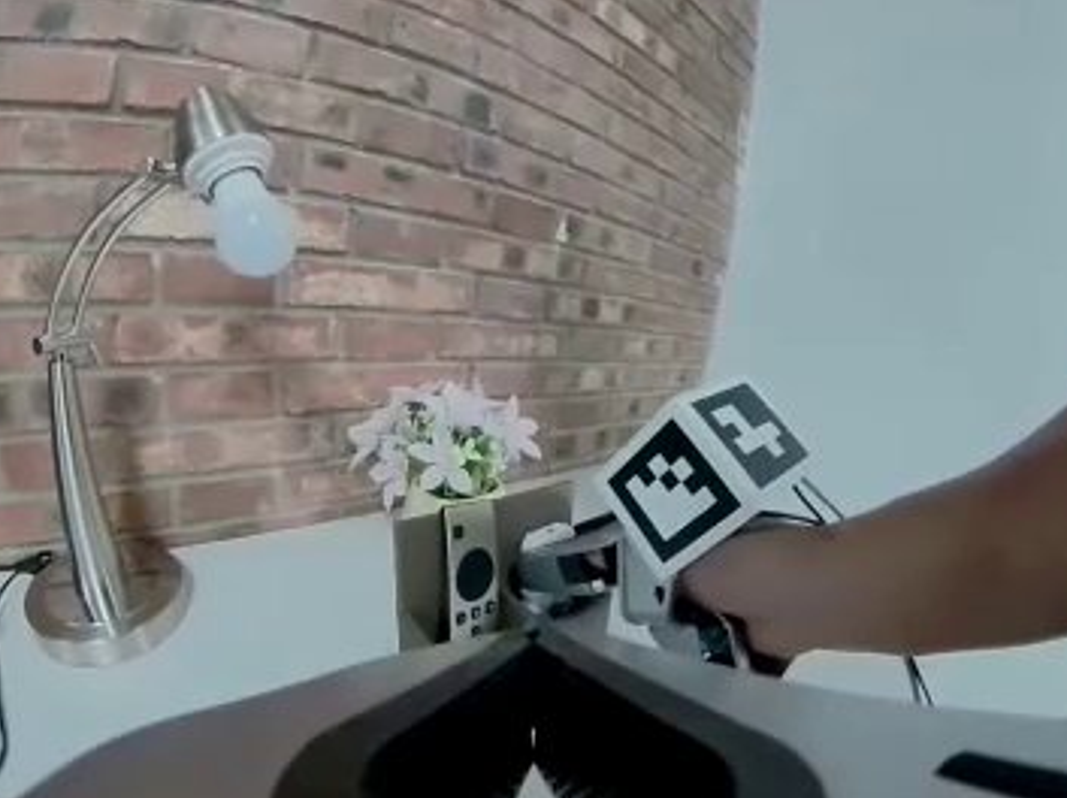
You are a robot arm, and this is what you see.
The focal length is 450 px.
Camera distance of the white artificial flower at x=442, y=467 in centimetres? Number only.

43.3

